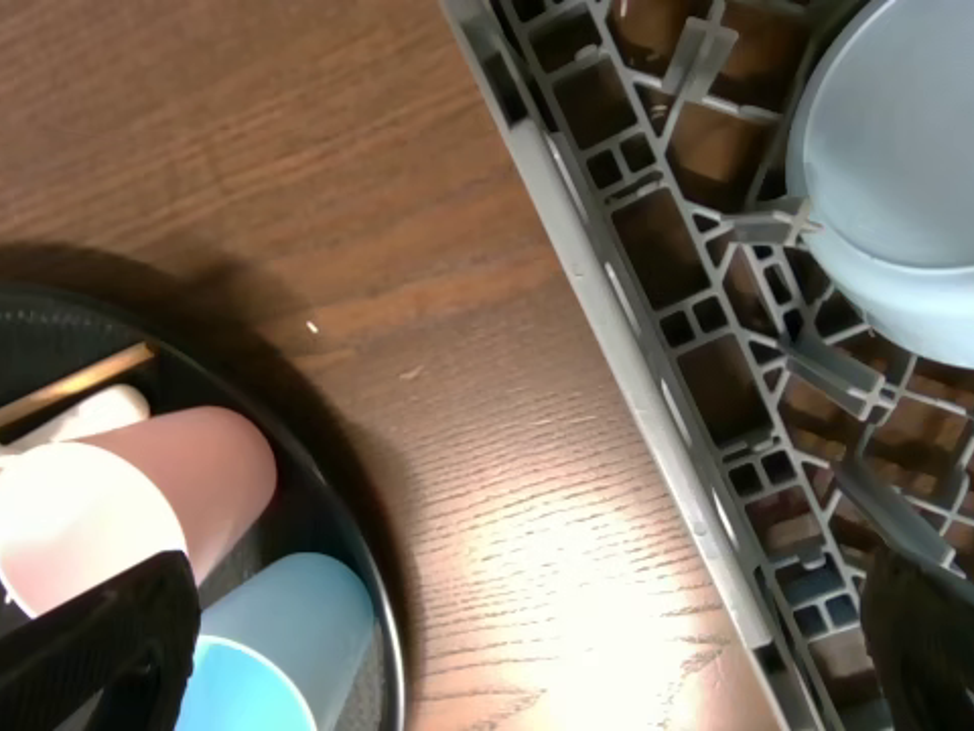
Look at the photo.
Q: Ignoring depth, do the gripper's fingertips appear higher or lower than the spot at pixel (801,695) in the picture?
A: higher
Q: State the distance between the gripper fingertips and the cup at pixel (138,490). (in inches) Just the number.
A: 7
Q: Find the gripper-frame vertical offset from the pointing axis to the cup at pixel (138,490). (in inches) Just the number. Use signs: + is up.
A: -2
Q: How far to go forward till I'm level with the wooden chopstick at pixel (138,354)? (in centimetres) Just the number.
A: 19
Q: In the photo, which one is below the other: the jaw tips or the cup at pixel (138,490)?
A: the jaw tips
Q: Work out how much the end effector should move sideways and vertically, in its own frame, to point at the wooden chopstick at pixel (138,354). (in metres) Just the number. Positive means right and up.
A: (-0.17, -0.05)
